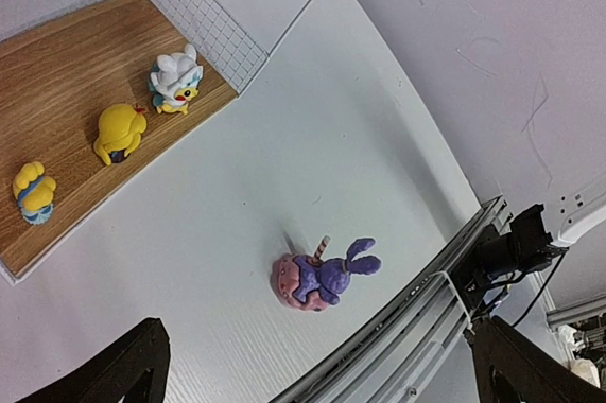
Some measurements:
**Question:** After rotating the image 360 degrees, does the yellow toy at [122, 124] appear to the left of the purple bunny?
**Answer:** yes

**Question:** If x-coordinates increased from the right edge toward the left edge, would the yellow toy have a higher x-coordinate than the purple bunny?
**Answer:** yes

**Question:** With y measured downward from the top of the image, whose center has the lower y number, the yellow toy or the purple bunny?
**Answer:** the yellow toy

